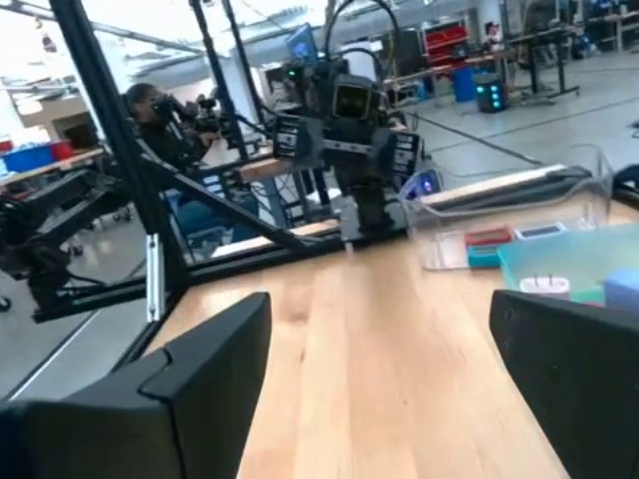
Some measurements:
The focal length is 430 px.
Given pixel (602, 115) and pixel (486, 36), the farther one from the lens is pixel (486, 36).
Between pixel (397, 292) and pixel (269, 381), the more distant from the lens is pixel (397, 292).
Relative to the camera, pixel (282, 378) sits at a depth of 458 millimeters.
